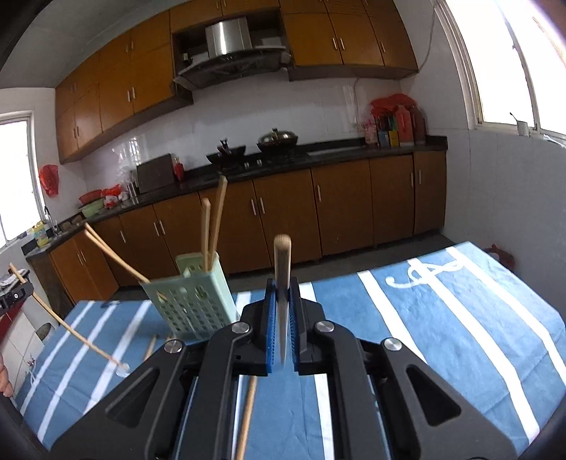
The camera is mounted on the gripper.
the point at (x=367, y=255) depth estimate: 5.2 feet.
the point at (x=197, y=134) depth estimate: 5.6 feet.
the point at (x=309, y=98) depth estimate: 5.4 feet.
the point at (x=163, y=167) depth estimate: 5.7 feet.
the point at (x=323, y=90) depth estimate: 5.4 feet.
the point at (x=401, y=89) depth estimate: 5.3 feet.
